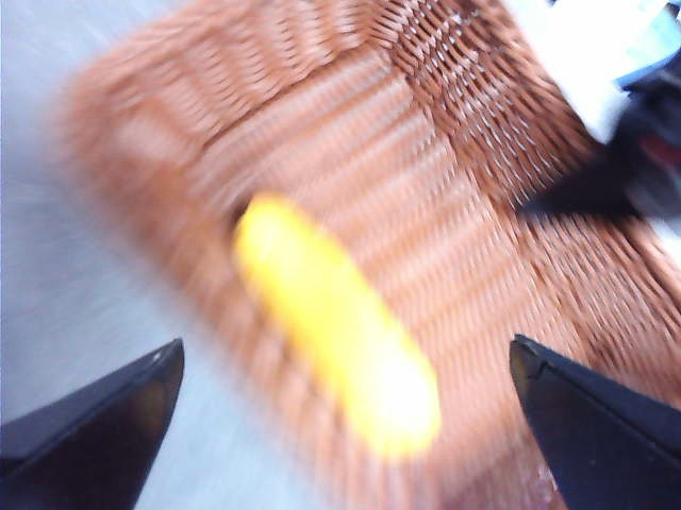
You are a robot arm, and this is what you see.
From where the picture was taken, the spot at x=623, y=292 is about 27.8 centimeters away.
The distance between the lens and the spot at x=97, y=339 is 31.1 centimeters.
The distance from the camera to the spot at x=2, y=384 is 28.6 centimeters.
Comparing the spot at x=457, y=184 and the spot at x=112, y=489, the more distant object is the spot at x=457, y=184.
